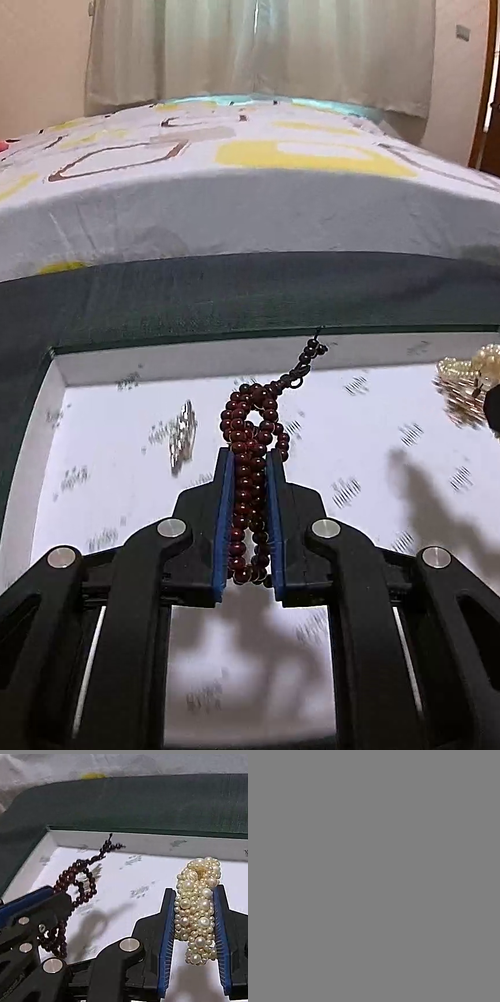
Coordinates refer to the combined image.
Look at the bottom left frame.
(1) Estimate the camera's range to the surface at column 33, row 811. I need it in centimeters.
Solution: 47.2 centimeters.
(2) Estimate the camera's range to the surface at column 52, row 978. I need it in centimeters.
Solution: 7.3 centimeters.
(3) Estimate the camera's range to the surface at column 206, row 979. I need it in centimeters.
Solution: 17.1 centimeters.
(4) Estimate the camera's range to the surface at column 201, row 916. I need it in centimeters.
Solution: 12.2 centimeters.
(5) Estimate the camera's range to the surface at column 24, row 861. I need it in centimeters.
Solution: 29.7 centimeters.
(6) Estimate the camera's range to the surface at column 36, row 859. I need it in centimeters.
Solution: 31.0 centimeters.
